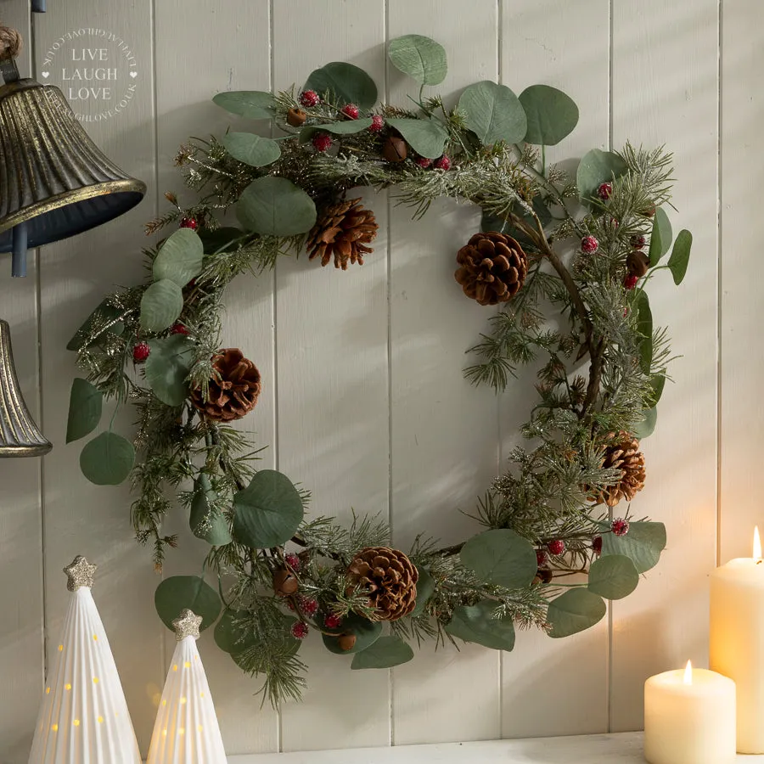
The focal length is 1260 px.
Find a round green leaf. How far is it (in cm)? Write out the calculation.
Pixel: (276, 207)
Opposite edges: (238, 201), (315, 215)
Span in the image = sqrt((315 - 238)^2 + (215 - 201)^2) = 78 px
Actual span ≈ 6.5 cm
Distance from the camera = focal length * actual span / span in the image = 1260 * 6.5 / 78 = 105.0 cm
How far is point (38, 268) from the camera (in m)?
1.083
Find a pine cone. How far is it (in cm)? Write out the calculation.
Pixel: (385, 581)
Opposite edges: (364, 549), (407, 615)
Span in the image = sqrt((407 - 364)^2 + (615 - 549)^2) = 79 px
Actual span ≈ 6.5 cm
Distance from the camera = focal length * actual span / span in the image = 1260 * 6.5 / 79 = 103.7 cm
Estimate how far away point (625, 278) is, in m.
1.111
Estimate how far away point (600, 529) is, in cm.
111.7
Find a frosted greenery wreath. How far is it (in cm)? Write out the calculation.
Pixel: (500, 265)
Opposite edges: (215, 637), (571, 102)
Span in the image = sqrt((571 - 215)^2 + (637 - 102)^2) = 643 px
Actual span ≈ 55.2 cm
Distance from the camera = focal length * actual span / span in the image = 1260 * 55.2 / 643 = 108.2 cm
